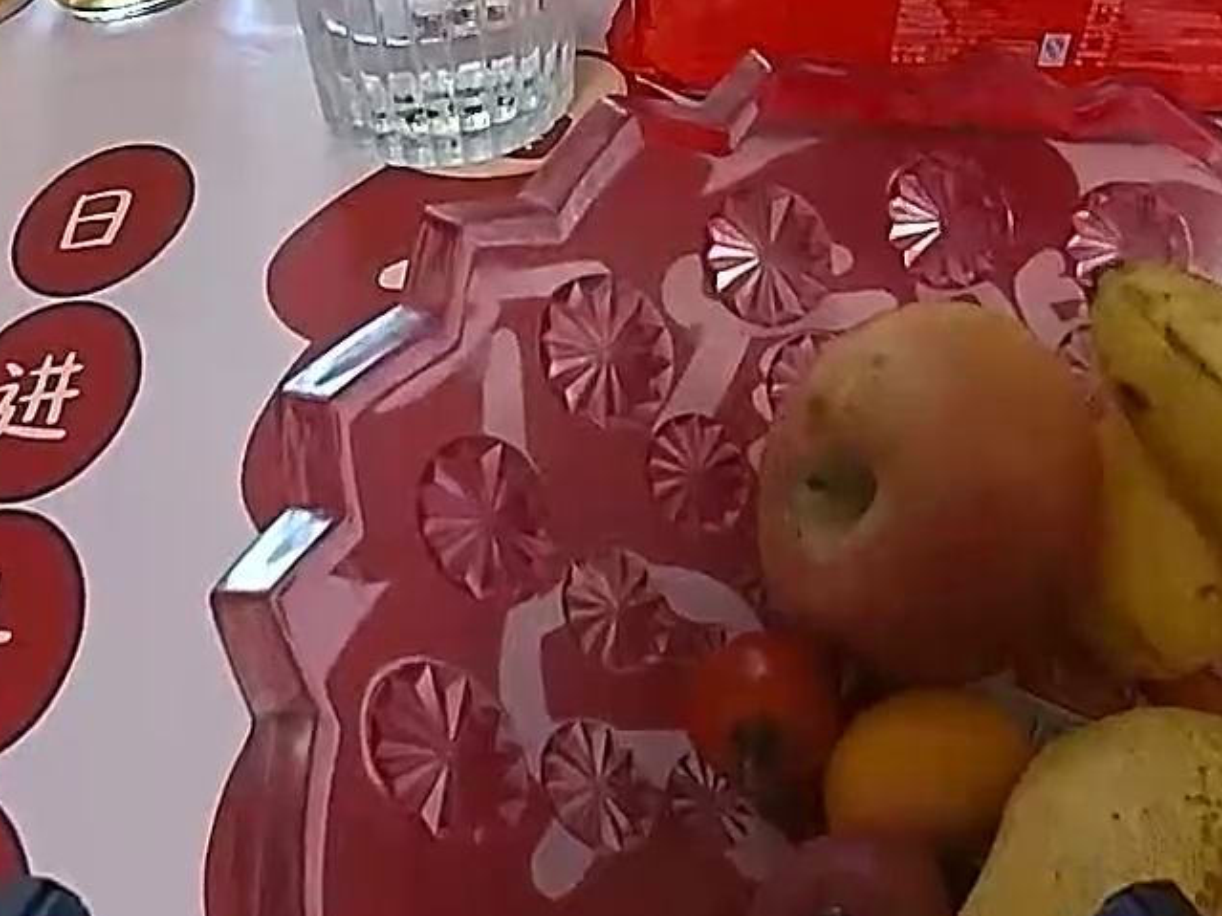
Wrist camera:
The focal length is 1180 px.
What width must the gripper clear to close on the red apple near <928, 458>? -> 0.057 meters.
